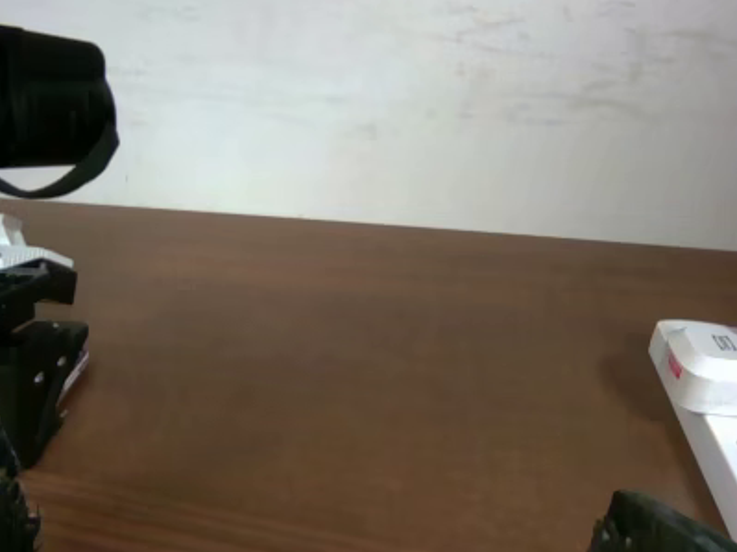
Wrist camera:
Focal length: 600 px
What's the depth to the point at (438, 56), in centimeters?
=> 56
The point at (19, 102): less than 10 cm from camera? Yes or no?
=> No
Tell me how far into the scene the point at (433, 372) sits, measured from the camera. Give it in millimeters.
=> 415
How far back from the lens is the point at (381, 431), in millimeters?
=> 359
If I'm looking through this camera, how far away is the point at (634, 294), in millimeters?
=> 524
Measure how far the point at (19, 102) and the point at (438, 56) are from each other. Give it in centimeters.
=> 40
